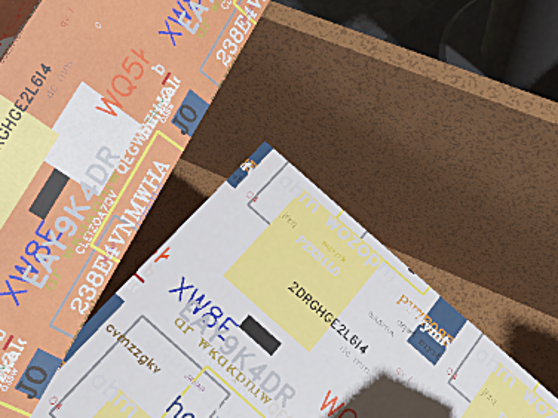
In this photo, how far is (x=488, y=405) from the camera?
35.2cm

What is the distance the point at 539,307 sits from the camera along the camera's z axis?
0.441 metres

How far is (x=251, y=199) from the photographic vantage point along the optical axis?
35.7 centimetres

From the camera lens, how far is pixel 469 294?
1.484 feet

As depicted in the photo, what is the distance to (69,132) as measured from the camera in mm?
205

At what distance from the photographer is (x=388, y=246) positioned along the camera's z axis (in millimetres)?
469

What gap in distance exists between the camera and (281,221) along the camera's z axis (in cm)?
35.7

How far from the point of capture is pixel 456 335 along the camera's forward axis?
0.359 m
